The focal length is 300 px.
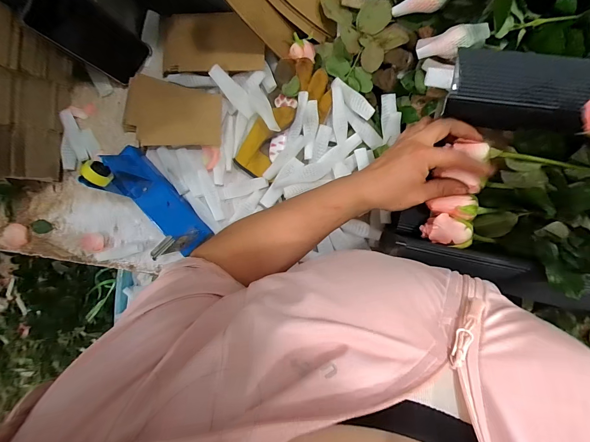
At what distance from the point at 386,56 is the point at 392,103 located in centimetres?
6.6

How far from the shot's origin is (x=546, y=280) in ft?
0.925

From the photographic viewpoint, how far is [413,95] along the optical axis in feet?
1.494

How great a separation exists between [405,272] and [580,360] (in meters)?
0.110

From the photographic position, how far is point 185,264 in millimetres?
298

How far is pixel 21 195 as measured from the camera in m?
0.571

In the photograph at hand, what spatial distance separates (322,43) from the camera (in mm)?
483

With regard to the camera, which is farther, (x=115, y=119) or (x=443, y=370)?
(x=115, y=119)

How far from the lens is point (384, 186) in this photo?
12.60 inches

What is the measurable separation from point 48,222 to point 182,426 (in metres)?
0.613

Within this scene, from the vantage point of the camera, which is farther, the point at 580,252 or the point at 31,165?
the point at 31,165

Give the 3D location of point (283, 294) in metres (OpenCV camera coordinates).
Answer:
(-0.008, 0.051, 0.210)

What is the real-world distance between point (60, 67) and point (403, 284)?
0.644 m

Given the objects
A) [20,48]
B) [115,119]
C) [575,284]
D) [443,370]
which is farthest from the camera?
[115,119]

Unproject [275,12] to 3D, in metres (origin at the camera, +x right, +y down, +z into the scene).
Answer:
(-0.028, -0.297, 0.430)

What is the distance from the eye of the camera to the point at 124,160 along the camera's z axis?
0.491 metres

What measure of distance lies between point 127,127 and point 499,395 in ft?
1.963

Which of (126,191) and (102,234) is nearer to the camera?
(126,191)

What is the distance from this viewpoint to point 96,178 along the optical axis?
41.6 centimetres

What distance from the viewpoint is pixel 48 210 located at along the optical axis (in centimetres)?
58.5

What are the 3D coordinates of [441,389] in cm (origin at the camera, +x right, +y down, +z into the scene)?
(7.9, 9.1, 16.3)

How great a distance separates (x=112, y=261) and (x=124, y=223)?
76 millimetres

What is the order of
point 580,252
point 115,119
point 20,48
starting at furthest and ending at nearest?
point 115,119 > point 20,48 > point 580,252
